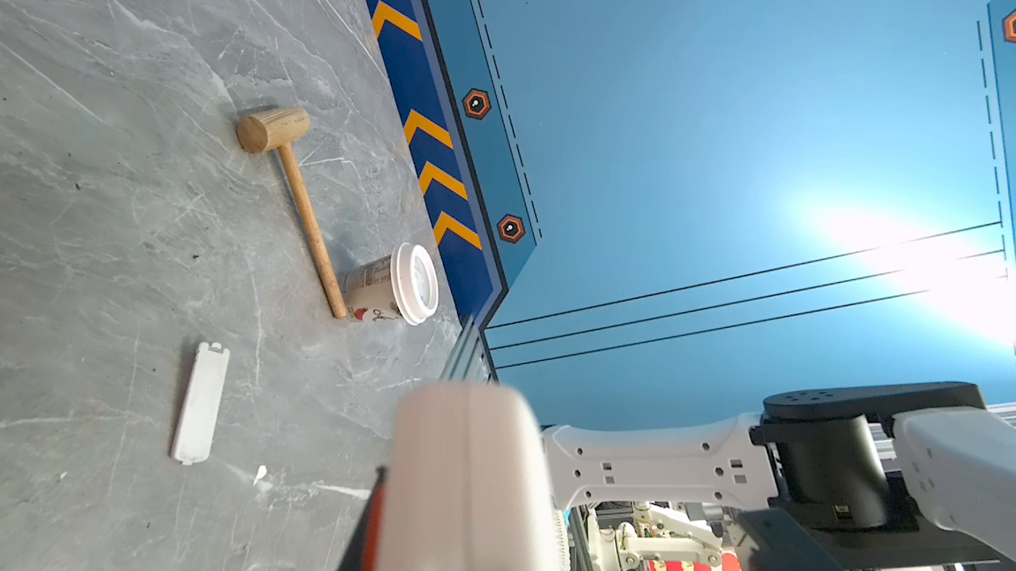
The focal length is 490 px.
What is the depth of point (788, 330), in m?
0.740
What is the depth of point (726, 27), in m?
0.672
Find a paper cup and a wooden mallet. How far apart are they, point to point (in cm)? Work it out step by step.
Paper cup: pixel (391, 289), depth ≈ 43.7 cm
Wooden mallet: pixel (271, 129), depth ≈ 37.5 cm
Difference in the image plane ≈ 15.0 cm
Depth difference = 43.7 - 37.5 = 6.2 cm
Total distance = sqrt(difference in the image plane^2 + depth difference^2) = sqrt(15.0^2 + 6.2^2) = 16.2 cm
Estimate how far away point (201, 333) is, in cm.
30.5
